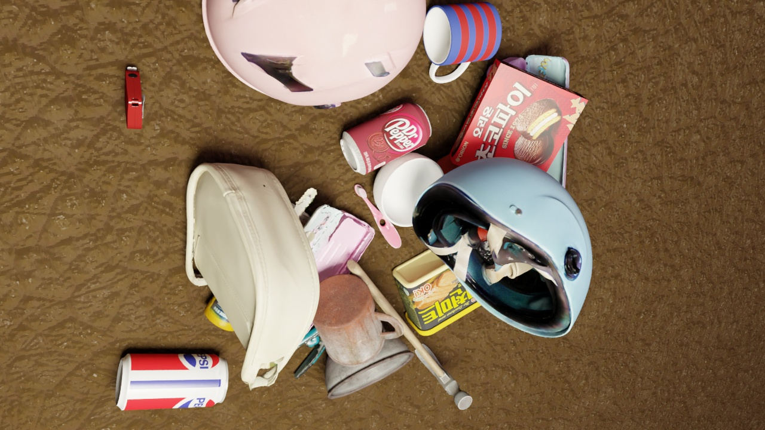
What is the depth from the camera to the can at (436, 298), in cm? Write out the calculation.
Opposite edges: (411, 258), (450, 324)
Real size across the line of sight ≈ 12.3 cm
Apparent size = √((450 - 411)² + (324 - 258)²) = 77 px
Focal length ≈ 550 px
Depth = focal length × real size / apparent size = 550 × 12.3 / 77 = 87.9 cm
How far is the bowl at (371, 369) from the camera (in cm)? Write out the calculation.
Opposite edges: (325, 379), (413, 353)
Real size across the line of sight ≈ 14.2 cm
Apparent size = √((413 - 325)² + (379 - 353)²) = 92 px
Depth = focal length × real size / apparent size = 550 × 14.2 / 92 = 84.9 cm
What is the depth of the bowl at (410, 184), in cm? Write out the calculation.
Opposite edges: (426, 156), (388, 220)
Real size across the line of sight ≈ 10.7 cm
Apparent size = √((426 - 388)² + (220 - 156)²) = 74 px
Depth = focal length × real size / apparent size = 550 × 10.7 / 74 = 79.5 cm
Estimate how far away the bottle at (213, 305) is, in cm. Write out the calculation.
Opposite edges: (303, 211), (223, 330)
Real size across the line of sight ≈ 19.4 cm
Apparent size = √((303 - 223)² + (330 - 211)²) = 143 px
Depth = focal length × real size / apparent size = 550 × 19.4 / 143 = 74.6 cm
